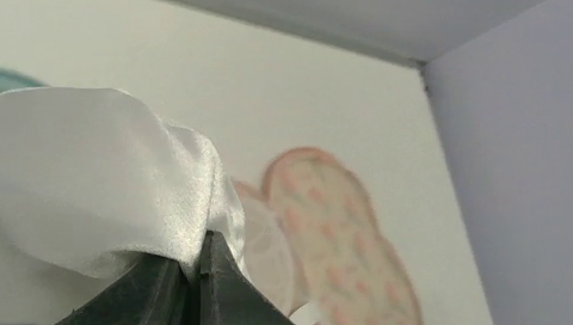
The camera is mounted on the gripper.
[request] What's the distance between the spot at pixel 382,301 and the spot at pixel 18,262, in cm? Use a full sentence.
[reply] The straight-line distance between the spot at pixel 382,301 and the spot at pixel 18,262 is 55.0 cm.
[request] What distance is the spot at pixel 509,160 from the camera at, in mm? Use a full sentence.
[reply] The spot at pixel 509,160 sits 855 mm from the camera.
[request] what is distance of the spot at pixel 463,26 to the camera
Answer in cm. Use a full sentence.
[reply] The distance between the lens and the spot at pixel 463,26 is 86.2 cm.
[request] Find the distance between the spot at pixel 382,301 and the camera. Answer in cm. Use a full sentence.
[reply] The z-distance from the camera to the spot at pixel 382,301 is 63.7 cm.
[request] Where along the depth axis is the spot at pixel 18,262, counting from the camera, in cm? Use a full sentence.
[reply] Seen from the camera, the spot at pixel 18,262 lies at a depth of 14.0 cm.
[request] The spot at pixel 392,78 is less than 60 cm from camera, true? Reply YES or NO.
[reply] NO
